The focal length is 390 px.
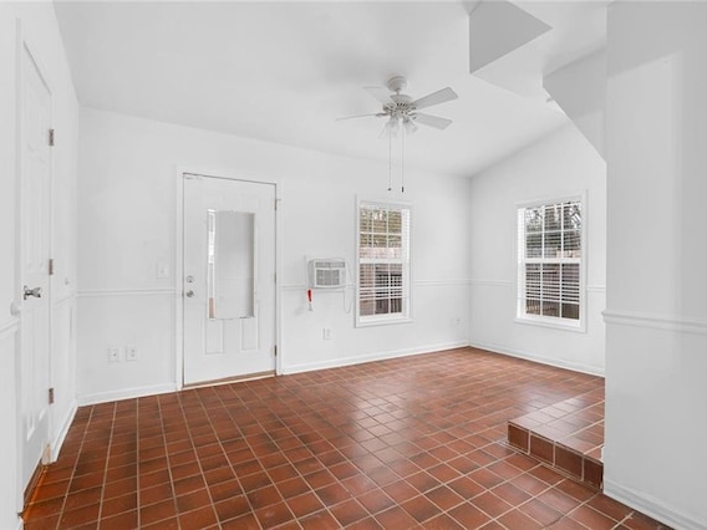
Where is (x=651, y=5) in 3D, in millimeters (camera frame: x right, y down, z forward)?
(1459, -1270, 1899)

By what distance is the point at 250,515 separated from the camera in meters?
1.90

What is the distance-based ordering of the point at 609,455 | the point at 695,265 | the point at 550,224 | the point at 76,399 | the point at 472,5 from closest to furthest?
the point at 695,265 → the point at 609,455 → the point at 472,5 → the point at 76,399 → the point at 550,224

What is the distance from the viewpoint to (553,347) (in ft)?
15.6

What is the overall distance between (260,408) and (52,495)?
1.49 m

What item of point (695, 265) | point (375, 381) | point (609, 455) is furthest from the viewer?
point (375, 381)

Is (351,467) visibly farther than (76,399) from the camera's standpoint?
No

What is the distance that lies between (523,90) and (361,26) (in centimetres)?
140

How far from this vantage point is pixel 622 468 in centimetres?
202

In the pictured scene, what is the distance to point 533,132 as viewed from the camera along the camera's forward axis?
15.4 ft

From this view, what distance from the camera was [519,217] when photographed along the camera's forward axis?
5.20 metres

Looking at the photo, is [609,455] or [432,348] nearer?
[609,455]

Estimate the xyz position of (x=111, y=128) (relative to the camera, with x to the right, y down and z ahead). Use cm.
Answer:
(-217, -122, 352)

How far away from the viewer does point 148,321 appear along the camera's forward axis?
12.1 feet

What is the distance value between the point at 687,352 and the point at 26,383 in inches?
126

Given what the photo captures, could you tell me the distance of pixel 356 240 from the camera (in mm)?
4871

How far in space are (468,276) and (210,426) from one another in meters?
4.22

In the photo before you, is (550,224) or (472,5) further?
(550,224)

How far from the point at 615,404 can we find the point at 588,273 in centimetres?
274

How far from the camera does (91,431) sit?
2869 mm

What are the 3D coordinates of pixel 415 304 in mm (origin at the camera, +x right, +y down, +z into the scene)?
(853, 541, 5381)

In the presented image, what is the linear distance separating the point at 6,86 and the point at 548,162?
5.02 meters

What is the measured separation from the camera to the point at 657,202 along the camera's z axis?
1.89 metres
